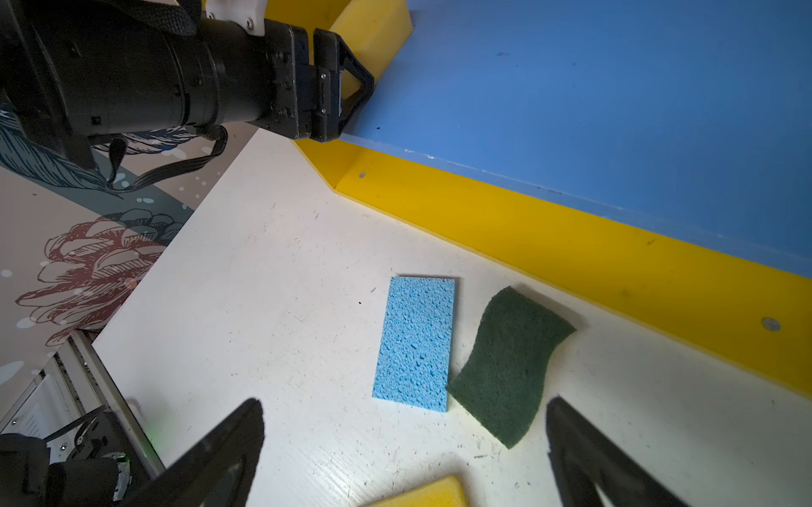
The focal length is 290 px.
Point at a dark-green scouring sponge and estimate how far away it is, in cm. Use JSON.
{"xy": [497, 386], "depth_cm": 24.4}
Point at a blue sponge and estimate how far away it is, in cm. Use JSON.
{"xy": [415, 340], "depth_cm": 29.2}
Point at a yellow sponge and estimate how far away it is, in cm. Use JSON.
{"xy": [373, 23], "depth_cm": 26.5}
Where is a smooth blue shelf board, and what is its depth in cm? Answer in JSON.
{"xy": [632, 111], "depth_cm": 17.7}
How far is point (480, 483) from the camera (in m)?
0.239
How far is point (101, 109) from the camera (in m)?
0.133
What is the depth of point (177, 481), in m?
0.063
